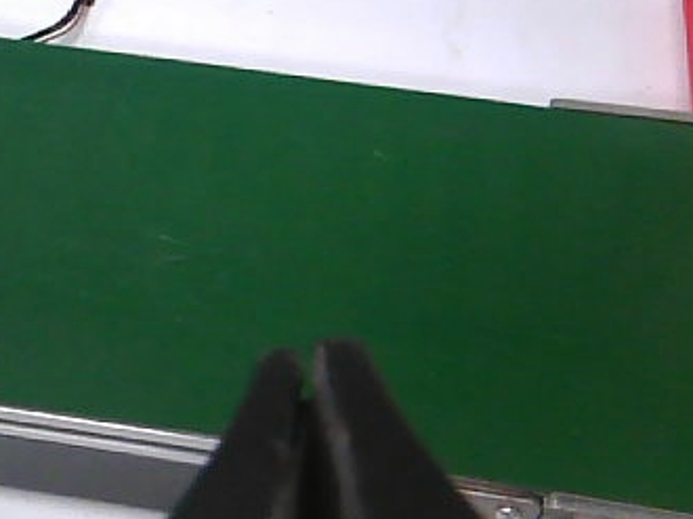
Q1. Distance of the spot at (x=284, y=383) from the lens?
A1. The spot at (x=284, y=383) sits about 10.4 centimetres away.

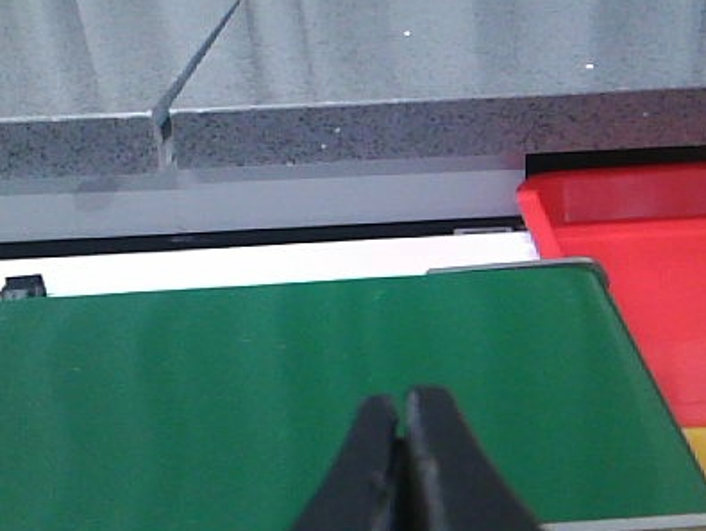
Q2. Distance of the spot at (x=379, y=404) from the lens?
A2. The spot at (x=379, y=404) sits about 11.0 centimetres away.

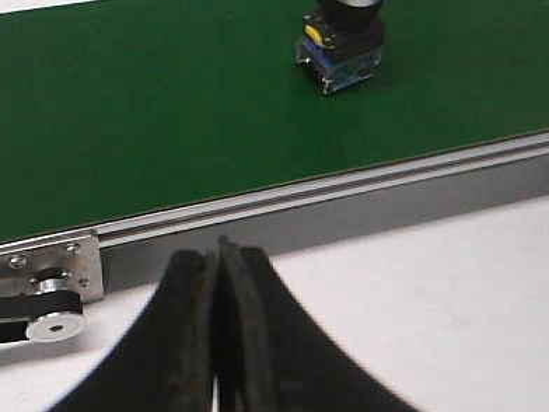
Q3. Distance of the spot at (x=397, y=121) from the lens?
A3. The spot at (x=397, y=121) sits about 36.9 centimetres away.

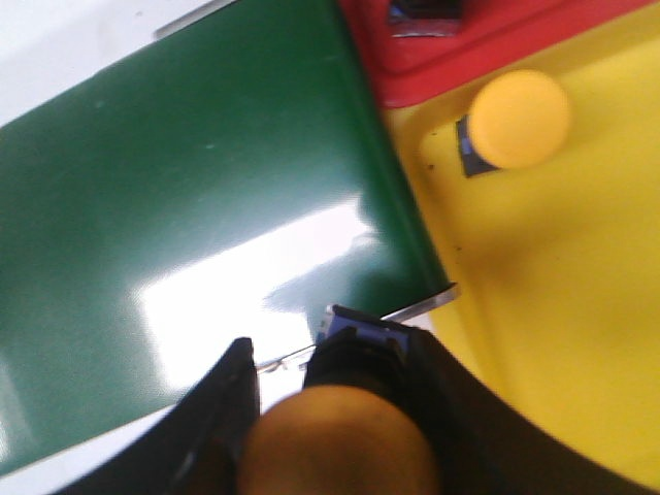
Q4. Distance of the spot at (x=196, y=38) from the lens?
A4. The spot at (x=196, y=38) sits about 20.9 centimetres away.

